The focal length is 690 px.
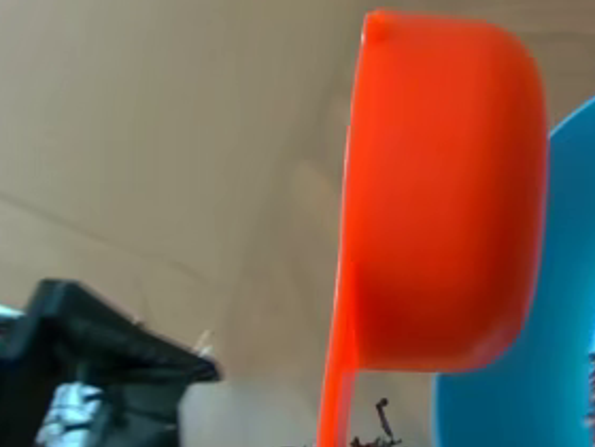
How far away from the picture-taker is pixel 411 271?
0.091 m

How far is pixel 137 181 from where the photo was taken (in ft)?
3.084

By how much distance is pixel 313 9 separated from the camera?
0.892 metres

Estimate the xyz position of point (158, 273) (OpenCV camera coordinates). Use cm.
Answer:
(-19.5, 7.1, 99.2)

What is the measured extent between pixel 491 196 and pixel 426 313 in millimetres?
18

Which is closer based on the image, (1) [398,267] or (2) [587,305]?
(1) [398,267]

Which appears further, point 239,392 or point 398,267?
point 239,392

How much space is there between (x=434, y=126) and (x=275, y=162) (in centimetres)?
88.0

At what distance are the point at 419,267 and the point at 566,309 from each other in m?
0.218

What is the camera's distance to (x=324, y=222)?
77.3 cm

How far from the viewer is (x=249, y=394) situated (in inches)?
30.43

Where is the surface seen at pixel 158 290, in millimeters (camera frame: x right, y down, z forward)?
(-196, 96, 1001)

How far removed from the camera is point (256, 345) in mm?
827

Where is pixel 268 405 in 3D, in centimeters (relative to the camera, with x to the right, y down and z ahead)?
(-2.8, 18.6, 70.6)

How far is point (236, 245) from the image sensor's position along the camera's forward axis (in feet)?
3.300

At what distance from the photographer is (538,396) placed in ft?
0.893

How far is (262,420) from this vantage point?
70.9 centimetres

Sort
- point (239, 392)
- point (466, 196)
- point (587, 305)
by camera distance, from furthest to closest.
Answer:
point (239, 392)
point (587, 305)
point (466, 196)

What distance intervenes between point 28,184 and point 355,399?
0.569 meters

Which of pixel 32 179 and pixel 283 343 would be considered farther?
pixel 32 179

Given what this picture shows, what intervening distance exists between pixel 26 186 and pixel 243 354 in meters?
0.353

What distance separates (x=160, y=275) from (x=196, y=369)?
701 millimetres

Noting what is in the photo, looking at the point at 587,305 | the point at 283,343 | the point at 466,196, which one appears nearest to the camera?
the point at 466,196
